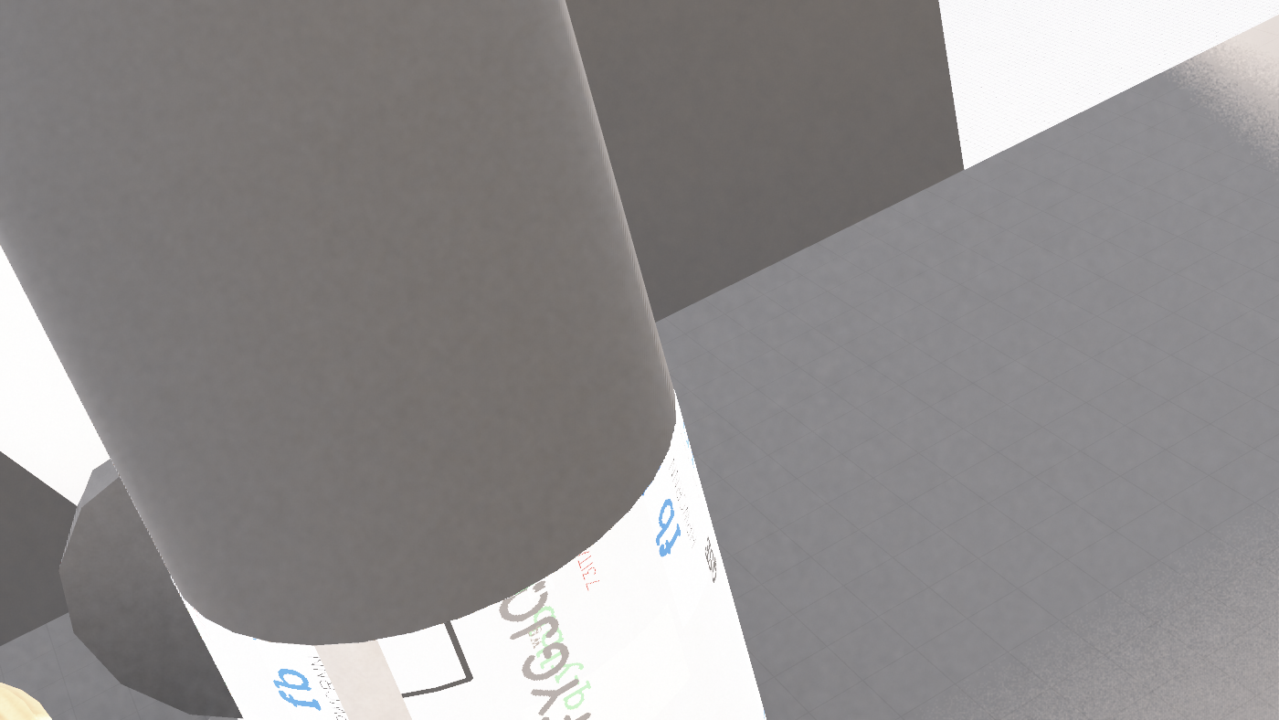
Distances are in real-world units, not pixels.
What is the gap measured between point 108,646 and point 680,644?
13.8 cm

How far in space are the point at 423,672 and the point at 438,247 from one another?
0.067 m

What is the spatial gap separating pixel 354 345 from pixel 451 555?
0.120ft

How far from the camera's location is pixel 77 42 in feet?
0.644

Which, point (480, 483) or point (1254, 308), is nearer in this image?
point (480, 483)

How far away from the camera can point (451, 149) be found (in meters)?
0.207

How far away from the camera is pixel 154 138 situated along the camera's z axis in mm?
195

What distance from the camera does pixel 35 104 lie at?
7.89 inches

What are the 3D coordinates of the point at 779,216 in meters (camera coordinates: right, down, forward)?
(0.089, -0.092, 1.037)

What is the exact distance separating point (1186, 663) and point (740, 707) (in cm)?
16.4

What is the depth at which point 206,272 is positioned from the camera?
0.203 m

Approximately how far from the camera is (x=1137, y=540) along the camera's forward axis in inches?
17.37

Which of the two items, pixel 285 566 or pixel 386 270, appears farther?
pixel 285 566

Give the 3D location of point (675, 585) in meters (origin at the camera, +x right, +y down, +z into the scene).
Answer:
(0.006, 0.036, 0.261)

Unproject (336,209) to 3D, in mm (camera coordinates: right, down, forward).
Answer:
(-37, -19, 202)

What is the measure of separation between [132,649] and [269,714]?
0.311 feet

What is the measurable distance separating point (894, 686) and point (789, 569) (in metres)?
0.058

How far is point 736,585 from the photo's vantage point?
0.466 metres

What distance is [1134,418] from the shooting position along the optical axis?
19.09 inches

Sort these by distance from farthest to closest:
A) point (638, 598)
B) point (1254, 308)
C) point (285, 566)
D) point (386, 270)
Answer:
point (1254, 308)
point (638, 598)
point (285, 566)
point (386, 270)

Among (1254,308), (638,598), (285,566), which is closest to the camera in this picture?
(285,566)

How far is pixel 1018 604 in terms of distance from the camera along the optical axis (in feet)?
1.417
